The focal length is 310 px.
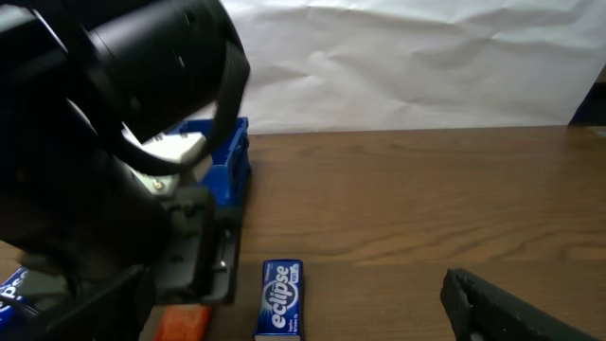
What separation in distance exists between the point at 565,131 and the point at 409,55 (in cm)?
34.2

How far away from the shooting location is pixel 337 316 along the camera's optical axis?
0.859 feet

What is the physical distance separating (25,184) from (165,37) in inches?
2.67

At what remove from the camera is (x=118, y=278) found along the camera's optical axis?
0.267 ft

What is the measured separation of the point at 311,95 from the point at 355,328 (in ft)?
1.285

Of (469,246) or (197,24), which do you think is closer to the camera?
(197,24)

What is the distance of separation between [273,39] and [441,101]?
12.50 inches

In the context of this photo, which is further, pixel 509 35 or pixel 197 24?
pixel 509 35

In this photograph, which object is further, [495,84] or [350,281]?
[495,84]

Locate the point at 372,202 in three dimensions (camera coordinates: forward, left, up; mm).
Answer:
(406, -93, -38)

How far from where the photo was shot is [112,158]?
5.15 inches

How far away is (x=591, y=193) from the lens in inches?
15.92

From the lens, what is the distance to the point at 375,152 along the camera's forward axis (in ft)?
1.734

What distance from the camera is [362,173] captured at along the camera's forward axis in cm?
47.0

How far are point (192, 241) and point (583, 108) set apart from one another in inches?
29.90

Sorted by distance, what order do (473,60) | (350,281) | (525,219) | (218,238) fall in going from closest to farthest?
(218,238), (350,281), (525,219), (473,60)

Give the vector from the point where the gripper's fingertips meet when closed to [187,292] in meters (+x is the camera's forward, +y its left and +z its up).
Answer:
(0.050, 0.056, -0.027)

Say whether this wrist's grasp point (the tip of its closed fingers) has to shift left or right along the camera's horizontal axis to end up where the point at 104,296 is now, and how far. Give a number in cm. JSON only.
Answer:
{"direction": "left", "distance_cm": 4.7}

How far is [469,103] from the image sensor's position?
563 mm

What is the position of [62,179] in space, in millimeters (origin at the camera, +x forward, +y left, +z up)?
(111, 86, -2)

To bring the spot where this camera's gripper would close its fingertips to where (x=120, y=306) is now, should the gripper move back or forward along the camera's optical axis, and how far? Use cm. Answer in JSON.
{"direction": "back", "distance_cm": 2.0}

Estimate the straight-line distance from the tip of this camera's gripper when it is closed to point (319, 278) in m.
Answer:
0.213

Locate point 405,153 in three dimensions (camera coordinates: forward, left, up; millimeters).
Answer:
(516, -174, 33)

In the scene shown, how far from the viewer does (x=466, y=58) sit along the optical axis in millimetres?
521

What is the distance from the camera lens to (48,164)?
10.5 centimetres

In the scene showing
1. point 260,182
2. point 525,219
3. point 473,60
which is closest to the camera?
point 525,219

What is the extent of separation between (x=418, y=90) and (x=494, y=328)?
52.6 cm
